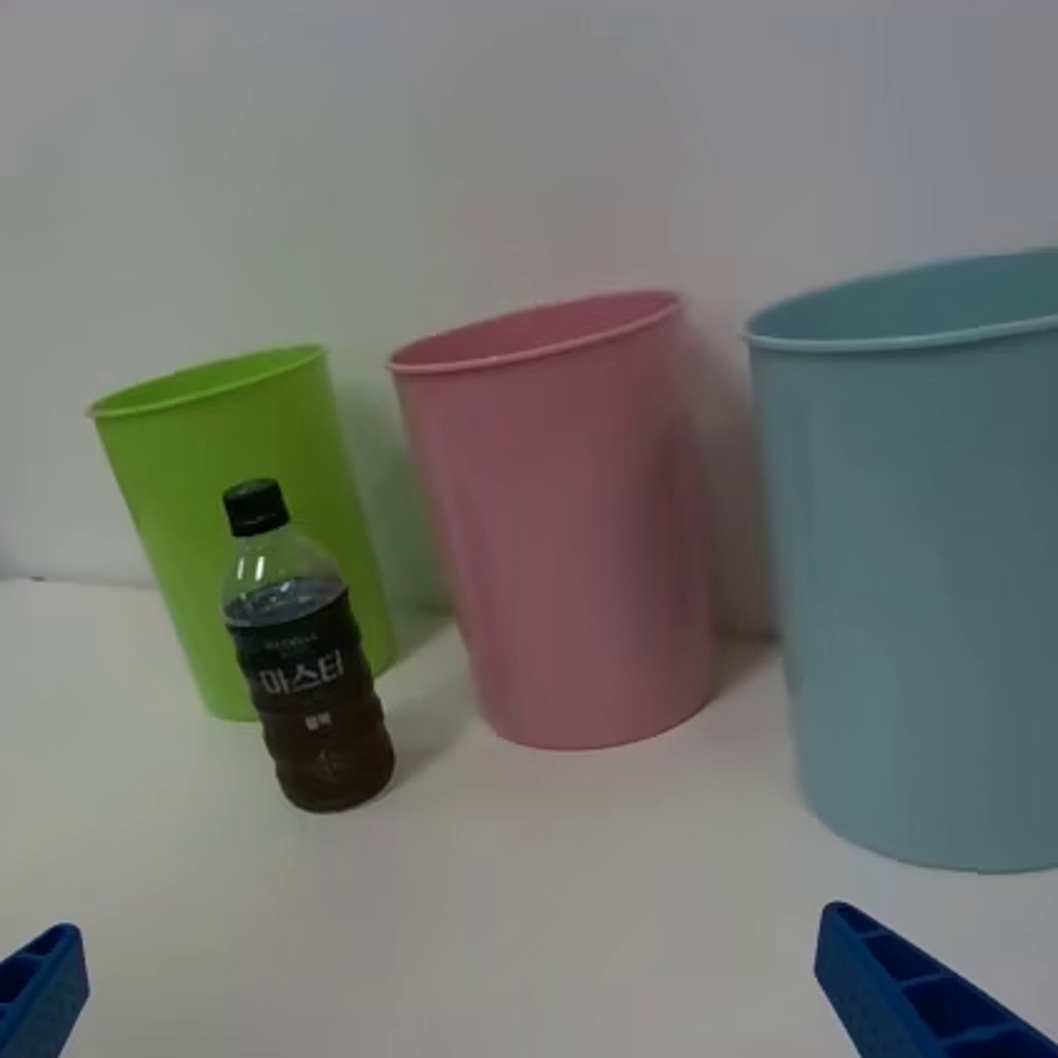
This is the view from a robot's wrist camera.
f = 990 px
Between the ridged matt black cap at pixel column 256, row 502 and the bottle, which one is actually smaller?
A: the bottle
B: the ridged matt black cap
B

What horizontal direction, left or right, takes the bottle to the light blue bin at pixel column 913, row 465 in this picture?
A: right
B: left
A

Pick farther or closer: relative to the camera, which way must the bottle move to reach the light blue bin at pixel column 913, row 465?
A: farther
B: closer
B

